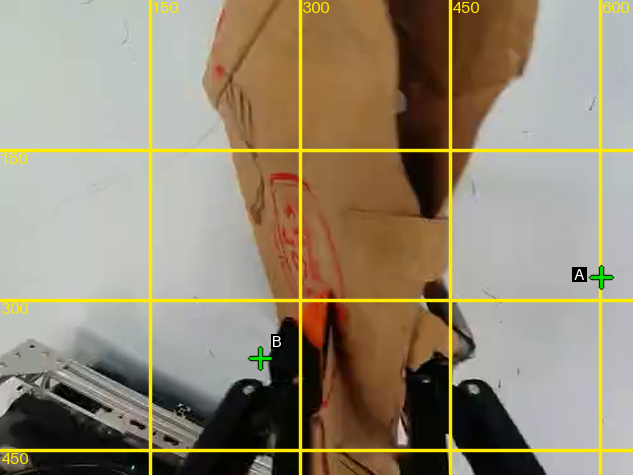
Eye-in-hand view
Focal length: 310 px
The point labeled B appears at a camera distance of 482 mm.
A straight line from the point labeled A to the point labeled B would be 509 mm long.
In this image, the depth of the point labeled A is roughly 362 mm.
